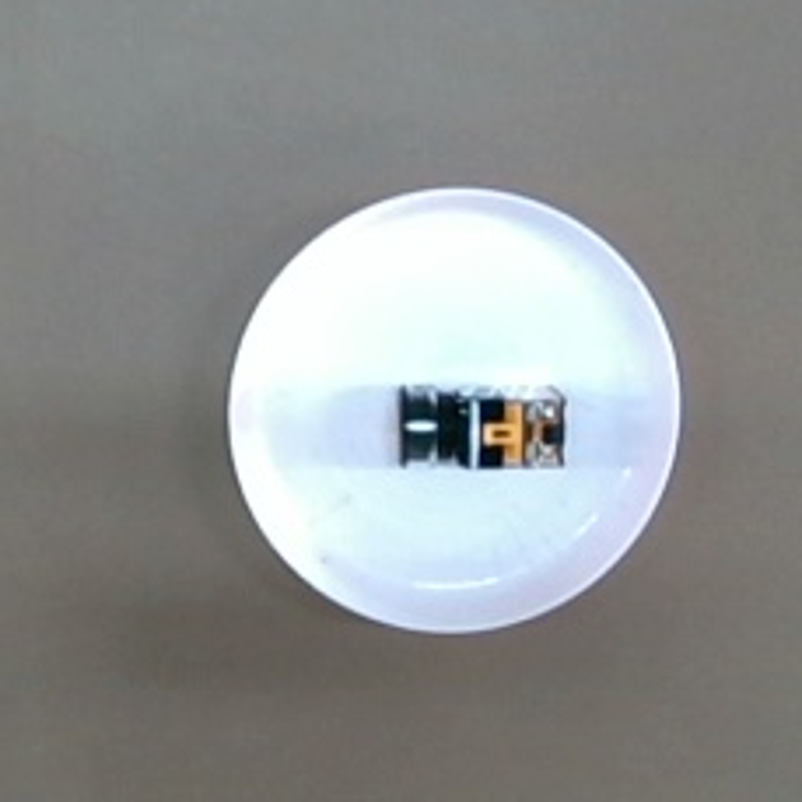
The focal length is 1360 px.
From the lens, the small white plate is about 56.2 cm away.
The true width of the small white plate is 18.5 cm.
